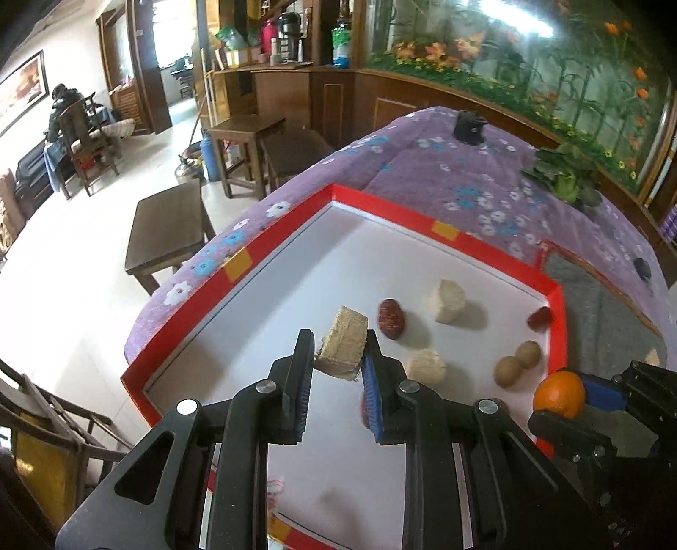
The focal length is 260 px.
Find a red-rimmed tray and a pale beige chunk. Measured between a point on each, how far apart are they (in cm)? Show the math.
Red-rimmed tray: at (292, 220), depth ≈ 22.5 cm
Pale beige chunk: at (342, 348), depth ≈ 9.7 cm
Offset in the image plane ≈ 8.7 cm
Depth offset = 22.5 - 9.7 = 12.8 cm
Total distance = sqrt(offset in the image plane^2 + depth offset^2) = sqrt(8.7^2 + 12.8^2) = 15.5 cm
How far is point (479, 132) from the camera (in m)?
0.41
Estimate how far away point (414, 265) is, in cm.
21.7
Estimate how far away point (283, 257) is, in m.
0.21
